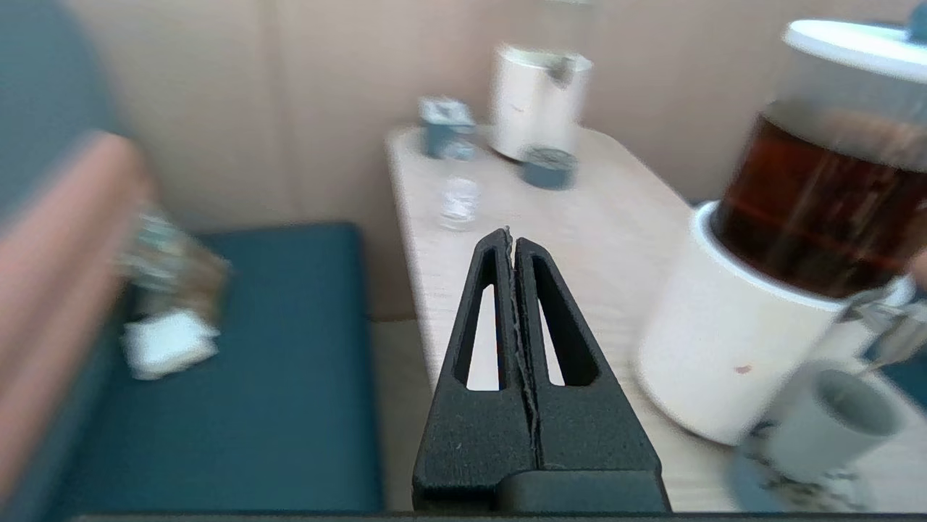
How much jaw opening does the cup at (844,432) require, in centimetres? Tell me briefly. Around 7.9 cm across.
Give the true size of the cup at (844,432) along its longest axis. (in centimetres) Tell me briefly. 12.5 cm.
